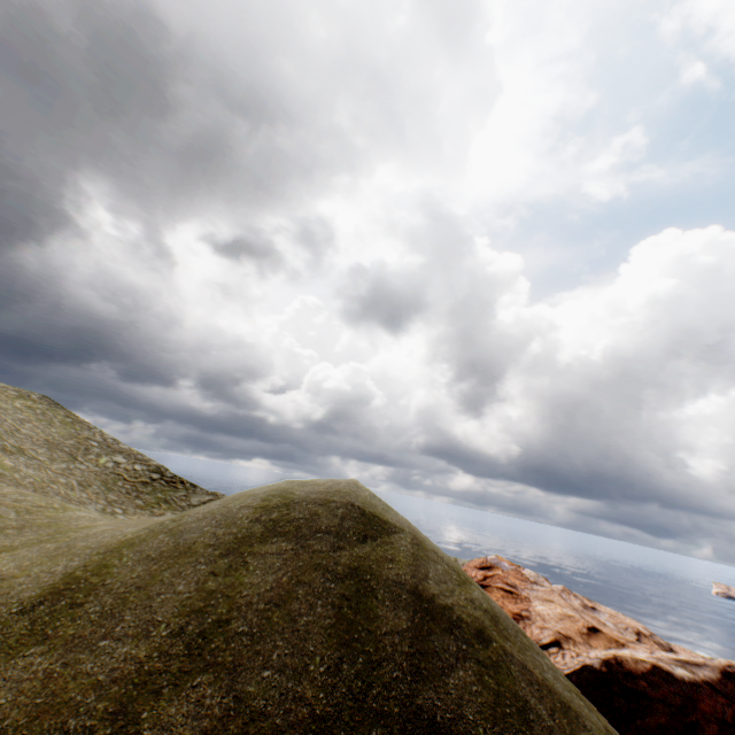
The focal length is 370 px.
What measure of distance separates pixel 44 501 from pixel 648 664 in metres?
24.2

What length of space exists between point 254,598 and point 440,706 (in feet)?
13.1

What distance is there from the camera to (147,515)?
28.2 m

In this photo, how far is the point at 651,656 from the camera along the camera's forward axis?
49.7 feet

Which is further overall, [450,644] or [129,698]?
[450,644]

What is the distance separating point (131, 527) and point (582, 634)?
18.3 metres

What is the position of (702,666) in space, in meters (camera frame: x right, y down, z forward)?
(13.74, 12.28, 15.09)

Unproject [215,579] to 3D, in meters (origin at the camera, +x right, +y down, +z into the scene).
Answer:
(-3.36, 4.68, 8.11)

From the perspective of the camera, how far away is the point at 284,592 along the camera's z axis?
7.91 metres

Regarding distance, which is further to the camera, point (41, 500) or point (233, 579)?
point (41, 500)

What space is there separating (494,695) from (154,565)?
7.67m

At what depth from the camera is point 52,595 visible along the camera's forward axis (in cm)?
746

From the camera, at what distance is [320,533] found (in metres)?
9.73

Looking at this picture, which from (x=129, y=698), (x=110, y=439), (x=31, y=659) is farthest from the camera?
(x=110, y=439)

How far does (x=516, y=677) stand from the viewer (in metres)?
7.67

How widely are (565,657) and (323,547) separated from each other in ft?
40.3

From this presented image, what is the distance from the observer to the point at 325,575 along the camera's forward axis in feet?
27.6

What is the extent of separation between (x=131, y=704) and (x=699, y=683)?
2016 centimetres

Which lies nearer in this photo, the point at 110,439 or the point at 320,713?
the point at 320,713

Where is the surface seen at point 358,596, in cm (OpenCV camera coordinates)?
(-19, 505, 810)

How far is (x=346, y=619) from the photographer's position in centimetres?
754

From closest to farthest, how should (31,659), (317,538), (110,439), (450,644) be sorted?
(31,659)
(450,644)
(317,538)
(110,439)

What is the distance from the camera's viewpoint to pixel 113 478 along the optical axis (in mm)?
30312
